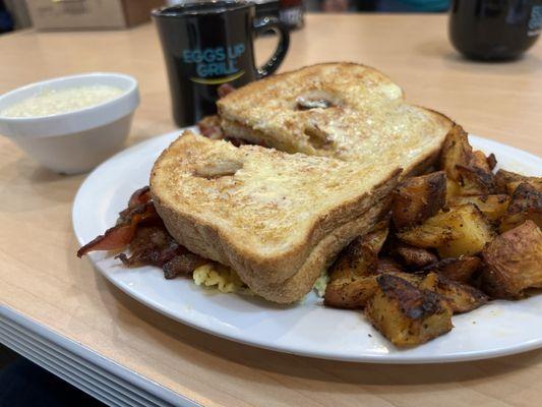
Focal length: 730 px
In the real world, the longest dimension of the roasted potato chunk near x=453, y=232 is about 0.046 m.
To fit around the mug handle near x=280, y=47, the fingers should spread 0.026 m.
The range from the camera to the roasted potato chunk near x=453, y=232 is 0.354 m.
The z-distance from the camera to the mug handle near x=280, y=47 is 0.574 m.
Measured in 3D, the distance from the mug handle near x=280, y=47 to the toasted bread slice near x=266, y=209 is 0.237 m.
